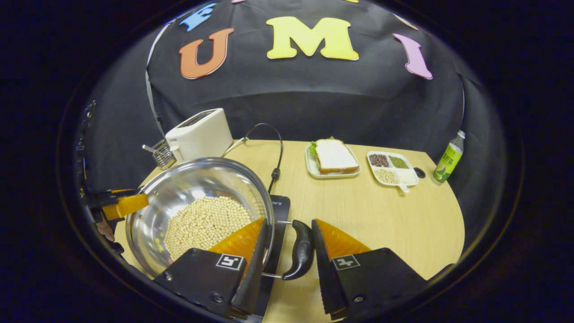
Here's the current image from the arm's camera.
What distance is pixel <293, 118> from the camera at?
The distance between the lens and pixel <293, 118> is 0.591 m.
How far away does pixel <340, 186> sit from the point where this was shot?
The distance between the lens and pixel <340, 186> is 0.337 m.
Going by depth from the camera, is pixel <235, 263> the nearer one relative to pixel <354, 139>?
yes
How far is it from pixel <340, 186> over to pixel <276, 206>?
From pixel <340, 186> to pixel <276, 206> it is 0.178 m.
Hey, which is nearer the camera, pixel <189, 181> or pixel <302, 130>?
Between pixel <189, 181> and pixel <302, 130>, the one more in the foreground is pixel <189, 181>.
